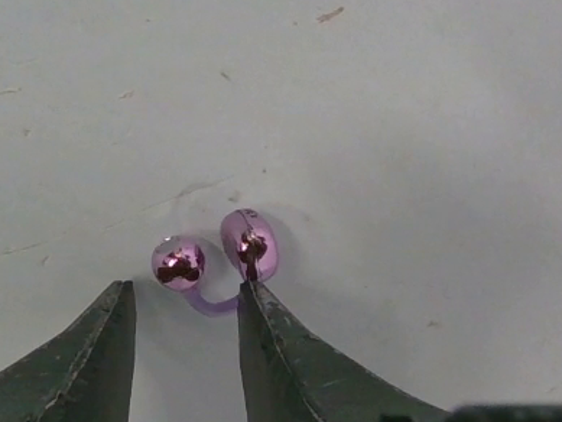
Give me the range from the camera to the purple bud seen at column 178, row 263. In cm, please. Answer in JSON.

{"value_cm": 15.0}

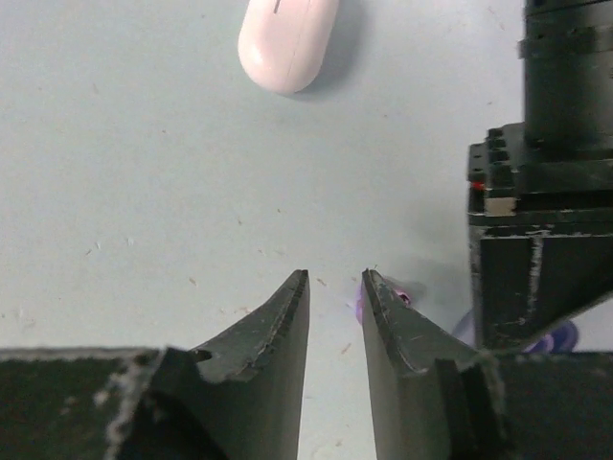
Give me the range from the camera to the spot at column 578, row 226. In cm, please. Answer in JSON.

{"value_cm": 13.1}

